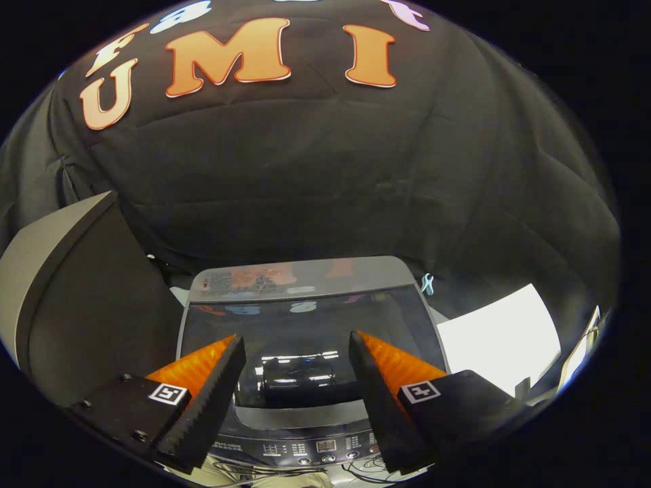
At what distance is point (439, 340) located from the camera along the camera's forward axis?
0.286m

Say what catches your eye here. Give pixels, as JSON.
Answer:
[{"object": "grey top-loading washing machine", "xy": [300, 319]}, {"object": "white sheet", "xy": [500, 339]}, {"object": "tall grey curved panel", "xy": [55, 298]}]

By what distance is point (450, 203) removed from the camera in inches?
33.31

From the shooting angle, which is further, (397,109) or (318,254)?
(318,254)

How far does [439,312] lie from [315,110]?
1.491 m

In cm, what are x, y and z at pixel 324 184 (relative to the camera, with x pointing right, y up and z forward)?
(0.0, 23.9, 74.3)

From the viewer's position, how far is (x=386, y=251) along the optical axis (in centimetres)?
106.0

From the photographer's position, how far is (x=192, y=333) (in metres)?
0.271

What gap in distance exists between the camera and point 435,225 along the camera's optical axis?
37.39 inches

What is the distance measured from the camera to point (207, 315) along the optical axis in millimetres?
297

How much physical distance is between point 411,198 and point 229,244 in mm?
804

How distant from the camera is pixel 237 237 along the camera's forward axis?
838 mm

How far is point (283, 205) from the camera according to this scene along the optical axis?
769mm

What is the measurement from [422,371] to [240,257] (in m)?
0.938

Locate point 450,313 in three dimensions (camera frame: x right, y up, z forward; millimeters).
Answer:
(871, -527, 1235)

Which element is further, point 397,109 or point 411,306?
point 397,109

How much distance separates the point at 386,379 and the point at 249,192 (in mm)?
741

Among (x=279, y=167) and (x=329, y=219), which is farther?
(x=329, y=219)
